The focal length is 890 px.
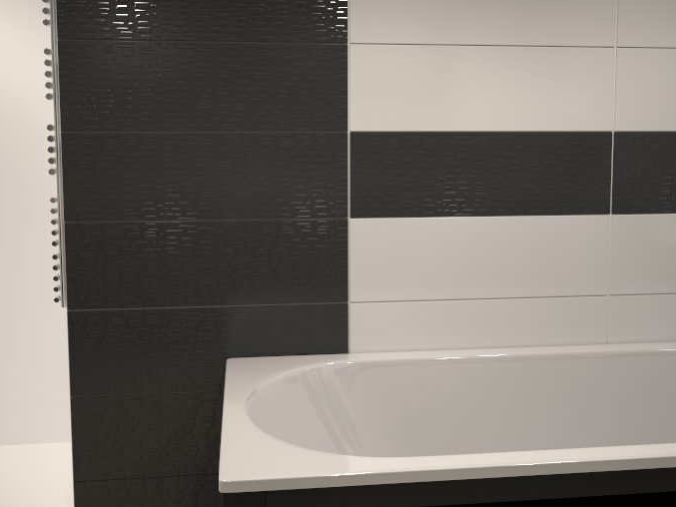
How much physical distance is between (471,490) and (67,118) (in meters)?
1.65

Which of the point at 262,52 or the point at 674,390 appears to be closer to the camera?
the point at 262,52

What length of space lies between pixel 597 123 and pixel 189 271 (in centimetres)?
143

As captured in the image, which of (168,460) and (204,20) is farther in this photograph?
(168,460)

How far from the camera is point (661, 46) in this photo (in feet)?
9.54

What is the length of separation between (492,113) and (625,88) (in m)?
0.47

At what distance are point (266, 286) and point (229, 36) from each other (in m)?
0.80

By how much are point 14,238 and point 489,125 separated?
2.22m

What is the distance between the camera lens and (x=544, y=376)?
2.93 m

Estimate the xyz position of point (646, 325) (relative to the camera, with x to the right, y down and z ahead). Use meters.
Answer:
(1.07, 0.25, 3.04)

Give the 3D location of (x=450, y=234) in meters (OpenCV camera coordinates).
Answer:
(0.37, -0.06, 2.92)

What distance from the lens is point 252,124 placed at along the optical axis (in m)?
2.80

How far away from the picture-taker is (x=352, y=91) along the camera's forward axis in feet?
9.26

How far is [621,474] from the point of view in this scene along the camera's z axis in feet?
6.66

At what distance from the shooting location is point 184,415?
2.92 m

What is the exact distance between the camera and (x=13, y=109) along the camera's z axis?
12.7ft

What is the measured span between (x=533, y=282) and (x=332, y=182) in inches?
30.2

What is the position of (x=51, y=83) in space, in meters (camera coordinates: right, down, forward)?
(-0.89, -0.53, 2.78)

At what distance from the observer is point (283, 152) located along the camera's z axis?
2826 mm

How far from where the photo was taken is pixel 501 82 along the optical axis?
2.87 m
